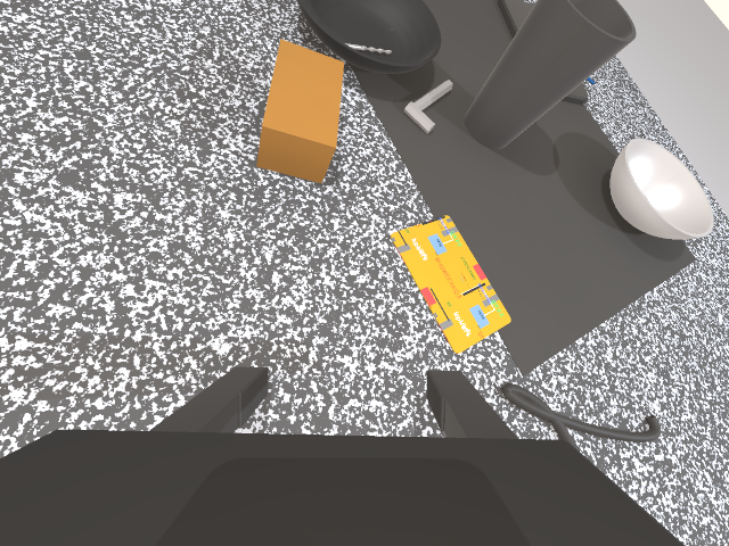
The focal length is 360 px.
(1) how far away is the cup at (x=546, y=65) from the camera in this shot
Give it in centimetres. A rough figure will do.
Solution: 23
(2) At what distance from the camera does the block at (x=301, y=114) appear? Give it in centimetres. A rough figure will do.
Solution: 20
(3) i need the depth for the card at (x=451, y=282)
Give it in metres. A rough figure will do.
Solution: 0.23
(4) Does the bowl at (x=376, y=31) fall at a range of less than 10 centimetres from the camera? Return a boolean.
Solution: False
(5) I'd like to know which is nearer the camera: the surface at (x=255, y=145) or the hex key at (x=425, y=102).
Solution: surface at (x=255, y=145)
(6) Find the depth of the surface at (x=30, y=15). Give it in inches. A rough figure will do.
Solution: 8
